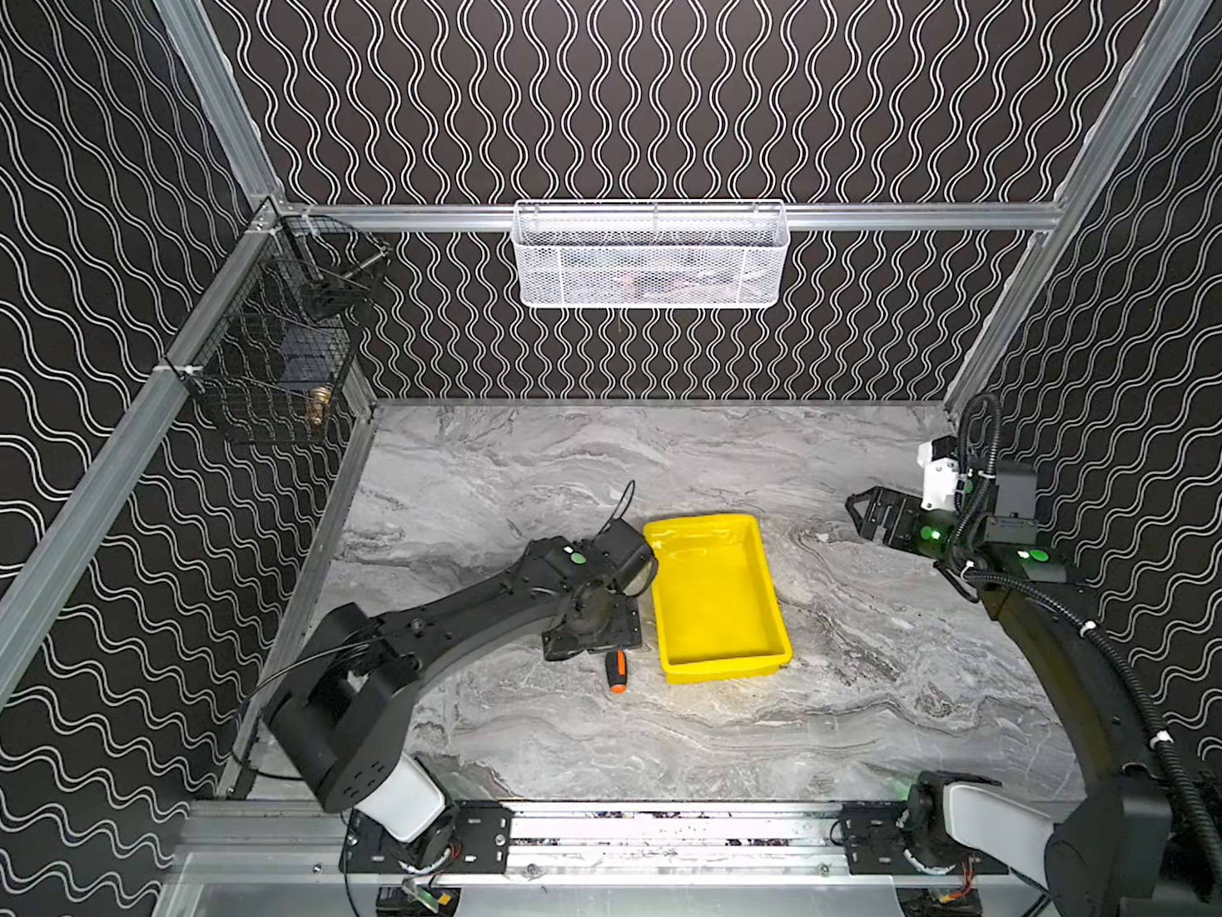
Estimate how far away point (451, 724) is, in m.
0.85
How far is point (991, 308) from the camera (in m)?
1.10
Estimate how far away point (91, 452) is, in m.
0.63
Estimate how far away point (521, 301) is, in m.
0.94
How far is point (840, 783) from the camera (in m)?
0.81
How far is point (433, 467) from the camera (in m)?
1.13
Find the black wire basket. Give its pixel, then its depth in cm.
(274, 360), 95.8 cm
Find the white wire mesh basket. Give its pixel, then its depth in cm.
(626, 241), 60.6 cm
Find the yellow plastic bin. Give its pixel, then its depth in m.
(722, 615), 0.947 m
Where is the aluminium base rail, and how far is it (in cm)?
(312, 869), 73.8 cm
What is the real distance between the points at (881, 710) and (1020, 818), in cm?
32.3
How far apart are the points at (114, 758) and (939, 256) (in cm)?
130.4
